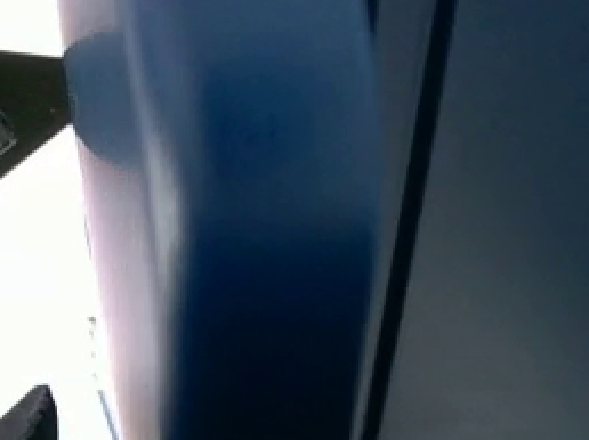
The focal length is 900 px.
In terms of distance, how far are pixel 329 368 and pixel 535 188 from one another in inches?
2.53

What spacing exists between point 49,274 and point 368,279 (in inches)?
30.02

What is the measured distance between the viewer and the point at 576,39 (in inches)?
4.28

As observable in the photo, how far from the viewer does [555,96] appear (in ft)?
0.369

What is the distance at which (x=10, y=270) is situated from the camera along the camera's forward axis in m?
0.769

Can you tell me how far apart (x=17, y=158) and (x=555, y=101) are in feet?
0.828

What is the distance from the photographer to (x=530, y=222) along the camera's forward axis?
123 mm

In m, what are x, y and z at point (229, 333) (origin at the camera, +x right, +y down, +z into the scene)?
(-0.005, 0.008, 0.061)

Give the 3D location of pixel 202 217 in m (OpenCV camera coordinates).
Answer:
(-0.006, 0.000, 0.058)

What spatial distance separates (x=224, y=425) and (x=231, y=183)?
0.72 inches

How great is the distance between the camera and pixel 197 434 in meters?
0.064

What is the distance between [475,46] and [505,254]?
1.30 inches

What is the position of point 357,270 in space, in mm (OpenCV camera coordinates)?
(4, 3, 61)

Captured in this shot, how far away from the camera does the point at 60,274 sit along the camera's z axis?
793mm

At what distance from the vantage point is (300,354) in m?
0.063

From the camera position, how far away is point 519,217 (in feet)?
0.401

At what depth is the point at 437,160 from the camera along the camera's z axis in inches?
4.39
